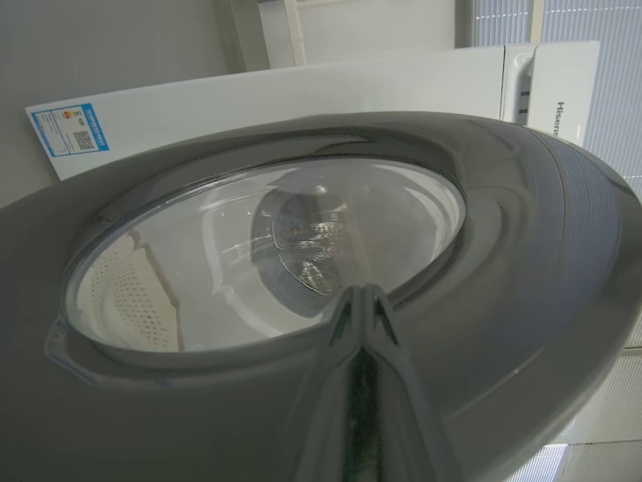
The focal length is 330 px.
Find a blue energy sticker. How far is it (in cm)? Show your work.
Location: (69, 130)
Edge pixels: (65, 107), (72, 155)
Size in the image = √((72 − 65)² + (155 − 107)²) = 49 px
Physical size ≈ 7.0 cm
Depth = focal length × physical size / size in the image = 330 × 7.0 / 49 = 47.1 cm
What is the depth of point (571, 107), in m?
0.420
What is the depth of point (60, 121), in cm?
47.0
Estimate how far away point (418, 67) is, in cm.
40.7
